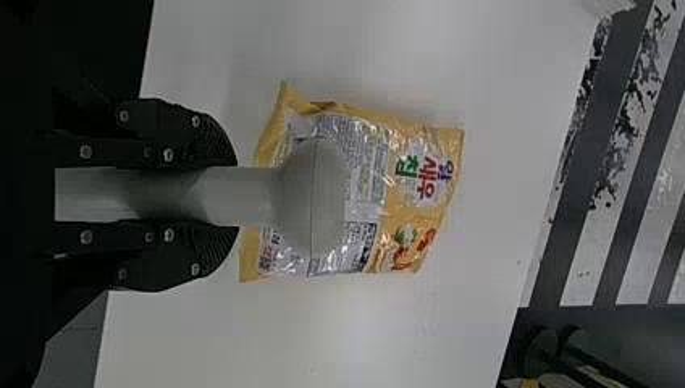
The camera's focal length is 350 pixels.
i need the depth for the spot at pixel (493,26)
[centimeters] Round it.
About 45cm.
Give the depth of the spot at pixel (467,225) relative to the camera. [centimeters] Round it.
About 50cm.
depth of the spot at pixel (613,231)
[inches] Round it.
About 90in.
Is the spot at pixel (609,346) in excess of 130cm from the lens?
Yes.
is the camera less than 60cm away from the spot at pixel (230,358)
Yes.
